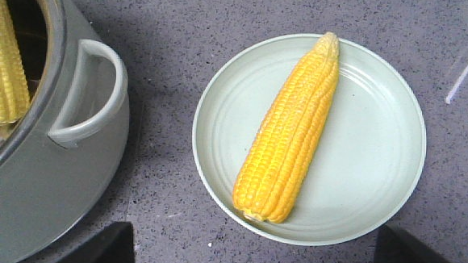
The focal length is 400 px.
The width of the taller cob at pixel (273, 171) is 5 cm.
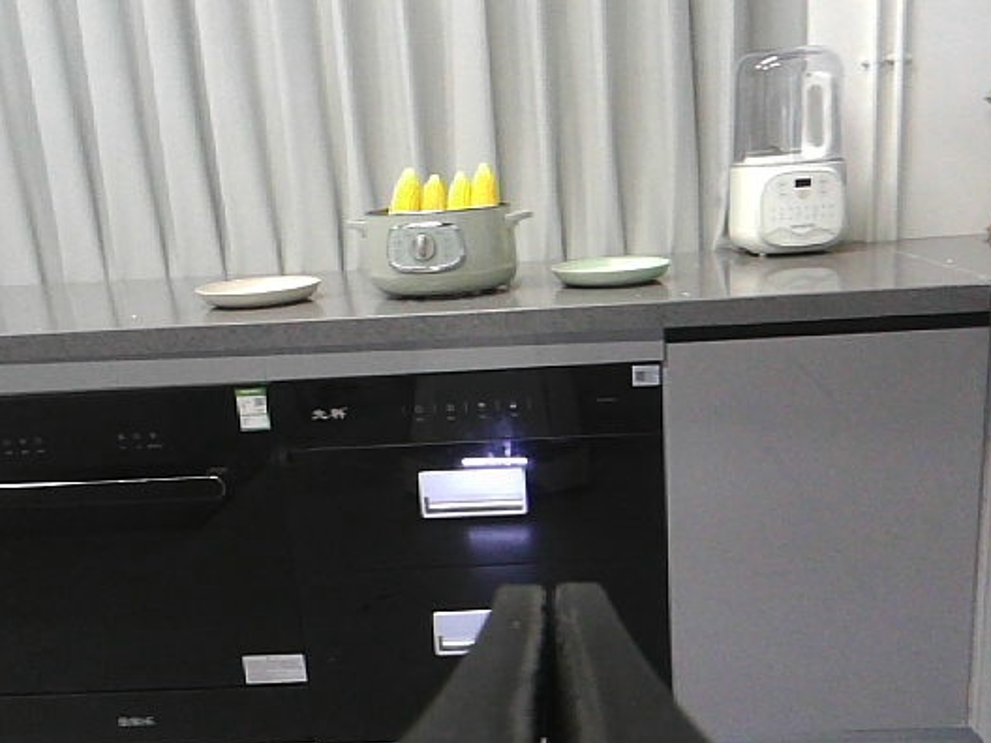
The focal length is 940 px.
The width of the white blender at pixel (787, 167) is 21 cm.
